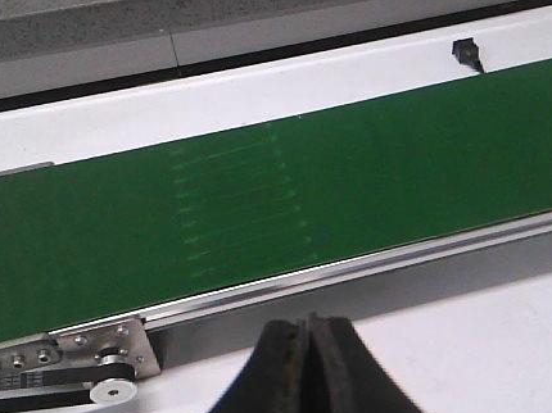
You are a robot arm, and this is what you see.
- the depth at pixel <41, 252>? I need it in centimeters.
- The depth is 42.0 cm.
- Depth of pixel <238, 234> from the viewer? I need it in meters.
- Around 0.414 m.
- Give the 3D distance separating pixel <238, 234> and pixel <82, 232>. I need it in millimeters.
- Around 105 mm, point to point.
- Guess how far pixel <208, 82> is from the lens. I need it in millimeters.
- Close to 646 mm.
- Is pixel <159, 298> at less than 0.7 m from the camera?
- Yes
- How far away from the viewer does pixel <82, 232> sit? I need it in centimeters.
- Roughly 42.8 cm from the viewpoint.
